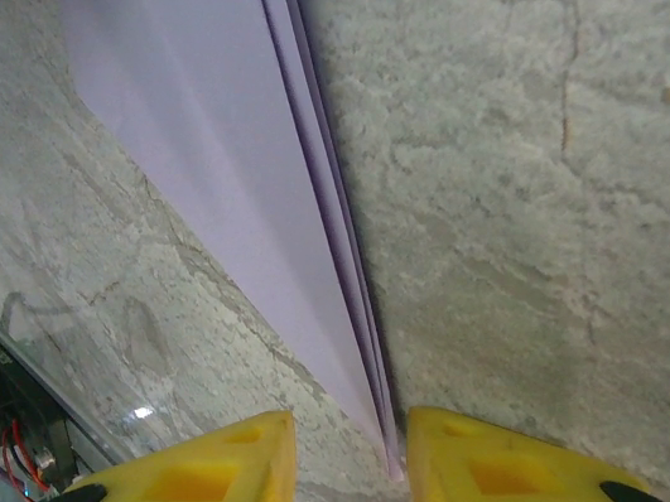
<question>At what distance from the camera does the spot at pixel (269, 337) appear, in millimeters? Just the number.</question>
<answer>120</answer>
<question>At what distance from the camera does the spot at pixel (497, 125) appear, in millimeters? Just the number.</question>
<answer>67</answer>
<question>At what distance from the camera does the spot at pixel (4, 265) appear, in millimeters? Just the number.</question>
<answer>285</answer>
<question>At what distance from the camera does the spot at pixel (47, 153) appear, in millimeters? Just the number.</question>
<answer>187</answer>
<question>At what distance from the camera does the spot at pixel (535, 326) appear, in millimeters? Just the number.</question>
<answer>71</answer>
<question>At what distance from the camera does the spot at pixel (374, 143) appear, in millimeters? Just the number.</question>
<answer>82</answer>
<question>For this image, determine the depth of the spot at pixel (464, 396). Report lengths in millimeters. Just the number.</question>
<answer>84</answer>
